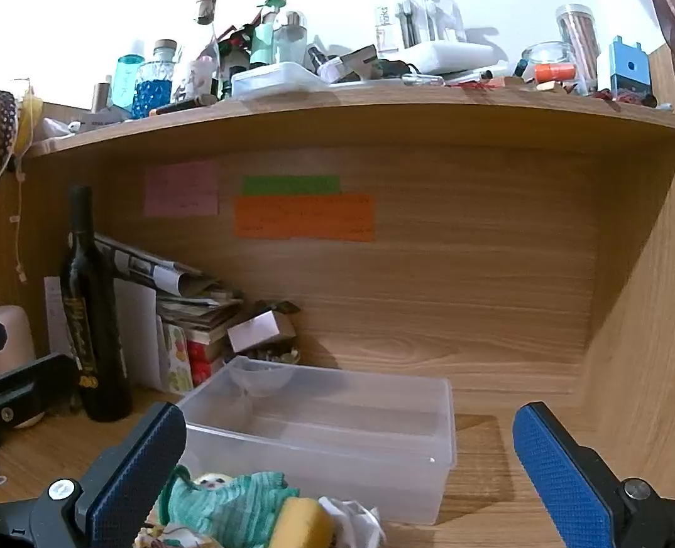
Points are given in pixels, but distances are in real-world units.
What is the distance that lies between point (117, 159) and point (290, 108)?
14.76 inches

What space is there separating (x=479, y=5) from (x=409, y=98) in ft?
1.14

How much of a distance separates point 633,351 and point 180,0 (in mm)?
881

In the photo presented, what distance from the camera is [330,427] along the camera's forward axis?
434mm

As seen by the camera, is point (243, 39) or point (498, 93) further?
point (243, 39)

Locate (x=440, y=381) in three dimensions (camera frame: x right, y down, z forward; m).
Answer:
(0.112, 0.116, 0.401)

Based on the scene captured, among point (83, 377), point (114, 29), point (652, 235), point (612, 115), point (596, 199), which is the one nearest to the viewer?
point (612, 115)

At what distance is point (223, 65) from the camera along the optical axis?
0.44 metres

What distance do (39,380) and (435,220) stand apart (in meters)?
0.47

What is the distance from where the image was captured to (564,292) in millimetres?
472

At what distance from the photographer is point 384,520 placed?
28.0 centimetres

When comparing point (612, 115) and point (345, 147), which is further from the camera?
point (345, 147)

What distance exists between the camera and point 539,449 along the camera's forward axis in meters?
0.09

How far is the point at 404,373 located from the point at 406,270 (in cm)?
15.0

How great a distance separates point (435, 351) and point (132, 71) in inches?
23.40

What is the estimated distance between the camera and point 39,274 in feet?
1.45

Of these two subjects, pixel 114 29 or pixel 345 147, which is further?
pixel 114 29

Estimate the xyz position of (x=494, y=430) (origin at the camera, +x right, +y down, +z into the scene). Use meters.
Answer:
(0.191, 0.189, 0.416)

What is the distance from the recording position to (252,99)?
305 mm

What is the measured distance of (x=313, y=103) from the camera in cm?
29.6

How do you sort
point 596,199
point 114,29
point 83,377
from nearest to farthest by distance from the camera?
point 83,377
point 596,199
point 114,29

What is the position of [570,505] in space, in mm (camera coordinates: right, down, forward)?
(54, 53, 66)

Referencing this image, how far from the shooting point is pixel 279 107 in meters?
0.30
